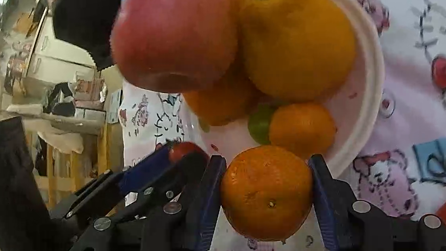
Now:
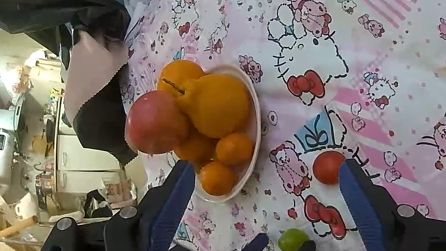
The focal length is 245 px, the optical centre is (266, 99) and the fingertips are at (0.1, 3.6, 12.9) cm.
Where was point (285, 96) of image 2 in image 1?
[418, 80]
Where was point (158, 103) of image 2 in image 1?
out of view
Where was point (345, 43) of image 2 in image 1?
out of view
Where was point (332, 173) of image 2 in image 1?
out of view
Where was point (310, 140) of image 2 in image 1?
[435, 165]
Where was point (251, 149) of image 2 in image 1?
[331, 139]
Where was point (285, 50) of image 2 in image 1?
[435, 13]
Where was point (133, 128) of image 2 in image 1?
[127, 30]
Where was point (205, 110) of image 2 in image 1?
[297, 40]
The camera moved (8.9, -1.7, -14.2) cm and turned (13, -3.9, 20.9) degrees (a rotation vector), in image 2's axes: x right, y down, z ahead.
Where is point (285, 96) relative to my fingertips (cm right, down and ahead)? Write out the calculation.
In image 1: (418, 80)
Lens distortion: too large to triangulate
Depth by eye ~ 28.4 cm
Right of the camera = (x - centre x) * depth / focal length = (285 - 266) * 28.4 / 245 = 2.2 cm
Down from the camera = (y - centre y) * depth / focal length = (96 - 99) * 28.4 / 245 = -0.3 cm
Offset = (right, down, depth) - fingertips = (2.2, -0.3, 28.4) - (0.1, 3.6, 12.9) = (2.1, -3.9, 15.5) cm
Is that point where the fingertips would close? no
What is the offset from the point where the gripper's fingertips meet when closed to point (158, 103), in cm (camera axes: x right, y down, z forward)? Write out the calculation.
In image 1: out of view, so can't triangulate
Depth by eye ~ 27.1 cm
Right of the camera ~ -12.8 cm
Down from the camera ~ 0.4 cm
Offset = (right, down, depth) - fingertips = (-12.8, 0.4, 27.1) - (0.1, 3.6, 12.9) = (-12.9, -3.2, 14.2) cm
Is that point where the fingertips would close? no
